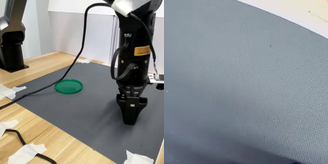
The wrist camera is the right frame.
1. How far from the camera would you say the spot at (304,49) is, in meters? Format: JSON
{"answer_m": 0.084}
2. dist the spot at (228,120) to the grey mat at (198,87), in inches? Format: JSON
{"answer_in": 0.7}
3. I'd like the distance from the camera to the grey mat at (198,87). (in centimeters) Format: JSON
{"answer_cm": 8.2}
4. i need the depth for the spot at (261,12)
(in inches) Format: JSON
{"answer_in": 3.3}
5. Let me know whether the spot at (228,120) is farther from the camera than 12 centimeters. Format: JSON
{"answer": false}
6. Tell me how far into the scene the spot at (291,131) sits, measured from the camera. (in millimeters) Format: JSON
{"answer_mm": 83}
